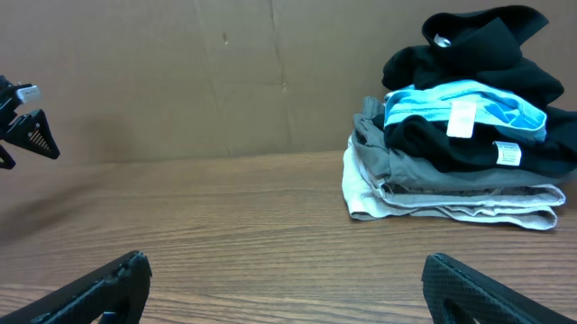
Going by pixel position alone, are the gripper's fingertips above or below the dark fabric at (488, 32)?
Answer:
below
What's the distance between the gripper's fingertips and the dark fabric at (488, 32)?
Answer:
44.0 centimeters
